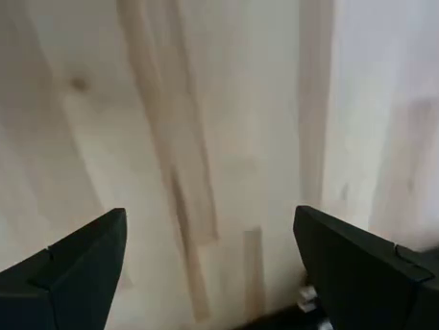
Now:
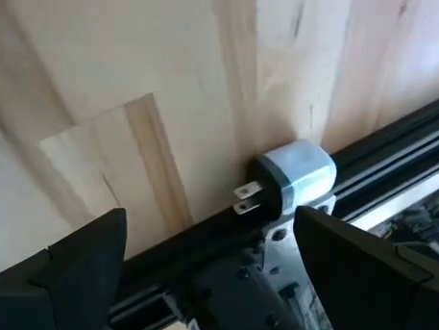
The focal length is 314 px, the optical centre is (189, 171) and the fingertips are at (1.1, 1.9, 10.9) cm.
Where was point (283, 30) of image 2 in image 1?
[337, 197]
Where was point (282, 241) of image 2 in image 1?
out of view
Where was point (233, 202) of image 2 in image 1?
[297, 298]
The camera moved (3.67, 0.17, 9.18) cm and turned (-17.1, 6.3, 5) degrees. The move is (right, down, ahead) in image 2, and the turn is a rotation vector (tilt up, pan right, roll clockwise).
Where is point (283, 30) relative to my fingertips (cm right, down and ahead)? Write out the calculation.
In image 1: (337, 197)
Lens distortion: small
Corrected for the turn = (337, 197) rotated by (17.1, -6.3, -5) degrees = (297, 92)
Shift in y = 92 - 30 = 62 px
Pixels from centre = 92 - 171 = -79 px
Depth = (focal length * move down - pixels from centre * move ahead) / shift = (314 * 0.17 - (-79) * 9.18) / 62 = (53.38 - (-725.22)) / 62 = 778.6 / 62 = 12.6 cm
Right of the camera = (x - centre x) * depth / focal length = (283 - 189) * 12.6 / 314 = 3.8 cm
Down from the camera = (y - centre y) * depth / focal length = (30 - 171) * 12.6 / 314 = -5.7 cm
From the fingertips = (right, down, depth) - fingertips = (3.8, -5.7, 12.6) - (1.1, 1.9, 10.9) = (2.7, -7.6, 1.7) cm
Between the fingers? no
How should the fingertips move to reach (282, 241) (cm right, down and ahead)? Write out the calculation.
In image 1: out of view, so can't triangulate
Depth by eye: about 19.3 cm
Right of the camera = (x - centre x) * depth / focal length = (282 - 189) * 19.3 / 314 = 5.7 cm
Down from the camera = (y - centre y) * depth / focal length = (241 - 171) * 19.3 / 314 = 4.3 cm
From the fingertips = (right, down, depth) - fingertips = (5.7, 4.3, 19.3) - (1.1, 1.9, 10.9) = (4.6, 2.4, 8.4) cm
Between the fingers? no
